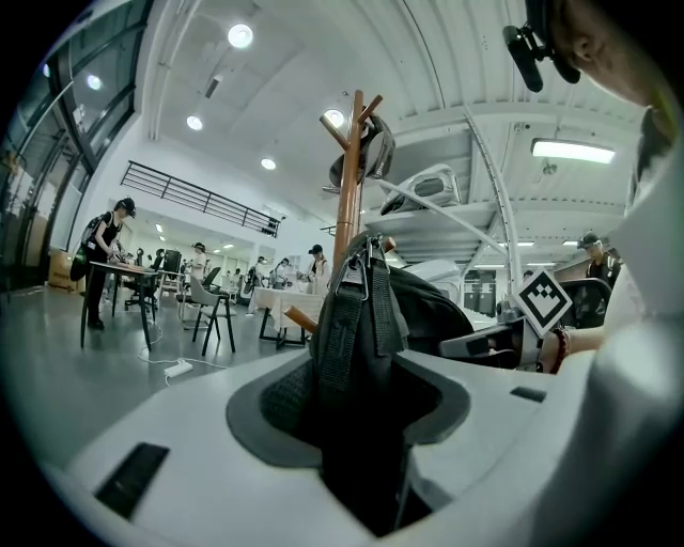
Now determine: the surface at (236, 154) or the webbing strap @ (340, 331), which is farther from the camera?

The surface at (236, 154)

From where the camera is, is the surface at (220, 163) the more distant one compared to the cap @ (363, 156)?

Yep

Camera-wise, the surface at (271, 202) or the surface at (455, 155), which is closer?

The surface at (455, 155)

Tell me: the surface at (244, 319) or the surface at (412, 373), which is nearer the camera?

The surface at (412, 373)

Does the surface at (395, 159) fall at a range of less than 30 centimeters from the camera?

Nope

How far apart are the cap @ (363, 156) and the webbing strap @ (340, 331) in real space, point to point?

Approximately 36 centimeters

